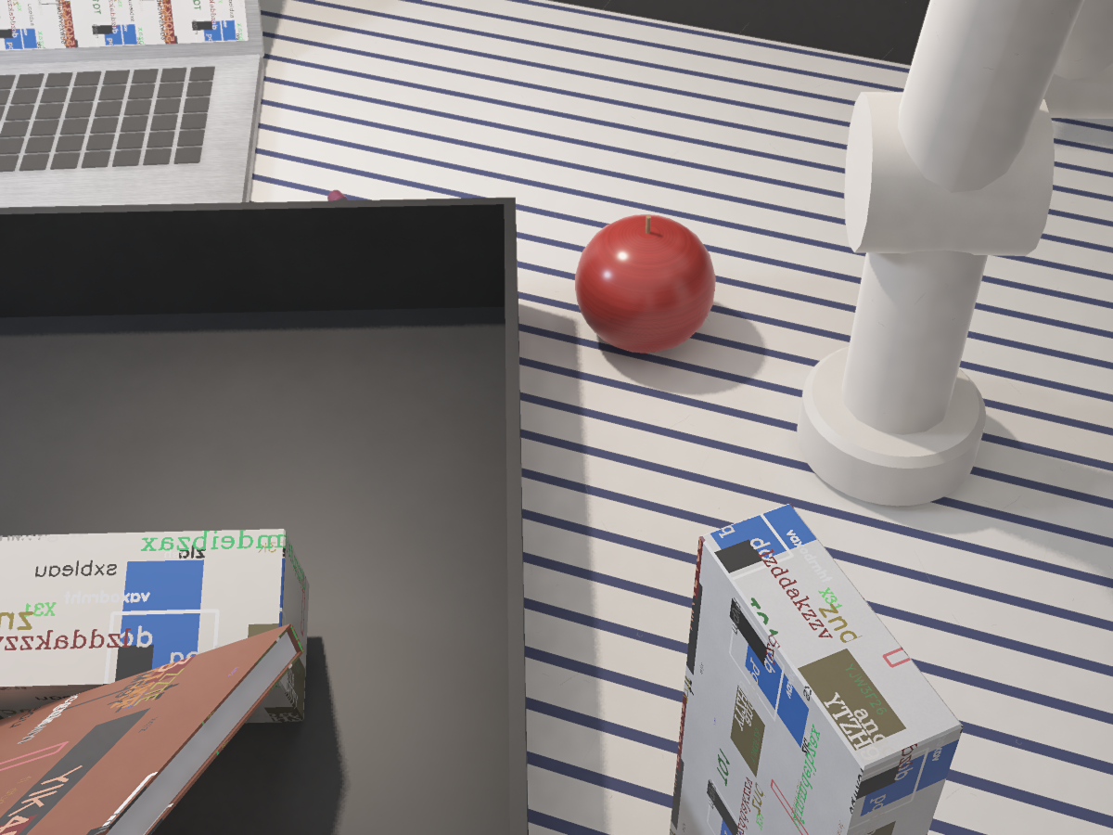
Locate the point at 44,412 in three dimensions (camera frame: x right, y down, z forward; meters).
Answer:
(-0.271, -0.003, 0.791)

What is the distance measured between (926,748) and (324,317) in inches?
19.68

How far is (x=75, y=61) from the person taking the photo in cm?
101.9

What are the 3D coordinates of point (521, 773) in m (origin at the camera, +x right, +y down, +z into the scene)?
(-0.013, 0.131, 0.553)

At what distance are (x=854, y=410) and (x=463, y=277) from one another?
23.3 centimetres

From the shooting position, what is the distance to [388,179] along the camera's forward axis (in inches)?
37.11

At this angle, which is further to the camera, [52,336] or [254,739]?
[52,336]

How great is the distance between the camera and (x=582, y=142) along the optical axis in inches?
38.22

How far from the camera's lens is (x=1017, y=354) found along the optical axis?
0.825 metres

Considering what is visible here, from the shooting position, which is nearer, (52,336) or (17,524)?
(17,524)

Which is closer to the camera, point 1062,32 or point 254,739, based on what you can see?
point 1062,32

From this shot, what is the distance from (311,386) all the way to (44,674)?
254 mm

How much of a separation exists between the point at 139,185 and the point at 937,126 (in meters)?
0.521

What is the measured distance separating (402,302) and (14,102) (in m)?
0.333

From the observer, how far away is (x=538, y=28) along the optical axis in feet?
3.516

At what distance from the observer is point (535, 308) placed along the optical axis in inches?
33.62

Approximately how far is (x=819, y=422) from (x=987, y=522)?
0.096 m

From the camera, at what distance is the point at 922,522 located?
739 mm

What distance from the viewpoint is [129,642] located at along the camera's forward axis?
596 mm

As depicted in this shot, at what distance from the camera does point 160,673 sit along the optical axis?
57.0cm

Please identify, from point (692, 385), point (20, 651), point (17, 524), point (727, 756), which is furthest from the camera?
point (692, 385)

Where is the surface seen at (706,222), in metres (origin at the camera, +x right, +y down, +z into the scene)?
(0.091, -0.119, 0.911)

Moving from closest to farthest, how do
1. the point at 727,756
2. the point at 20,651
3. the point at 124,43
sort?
the point at 727,756, the point at 20,651, the point at 124,43
